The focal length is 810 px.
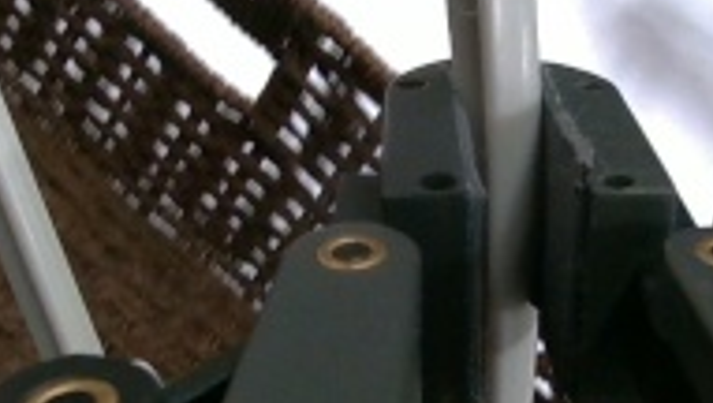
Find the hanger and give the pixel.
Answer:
(505, 42)

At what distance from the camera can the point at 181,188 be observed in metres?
0.290

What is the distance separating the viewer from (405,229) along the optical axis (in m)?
0.085

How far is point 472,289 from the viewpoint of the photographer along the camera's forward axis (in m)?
0.086

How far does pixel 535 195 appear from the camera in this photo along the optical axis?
9.9 centimetres

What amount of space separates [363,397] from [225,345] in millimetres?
233

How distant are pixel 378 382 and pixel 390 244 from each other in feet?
0.065

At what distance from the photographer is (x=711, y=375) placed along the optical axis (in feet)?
0.213

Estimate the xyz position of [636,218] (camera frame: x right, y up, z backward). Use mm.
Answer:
(29, -2, -80)

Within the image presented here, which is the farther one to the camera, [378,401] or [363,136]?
[363,136]

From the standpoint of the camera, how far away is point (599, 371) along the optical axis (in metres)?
0.088

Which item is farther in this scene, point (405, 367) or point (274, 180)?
point (274, 180)

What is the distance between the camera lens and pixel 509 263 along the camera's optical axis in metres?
0.100

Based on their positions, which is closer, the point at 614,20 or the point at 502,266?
the point at 502,266

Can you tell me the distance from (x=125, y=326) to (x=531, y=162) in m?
0.204

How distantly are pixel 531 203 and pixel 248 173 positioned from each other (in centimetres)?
18.0

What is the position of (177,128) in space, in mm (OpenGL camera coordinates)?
(-58, 24, -277)

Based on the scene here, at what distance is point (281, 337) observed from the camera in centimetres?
6.7
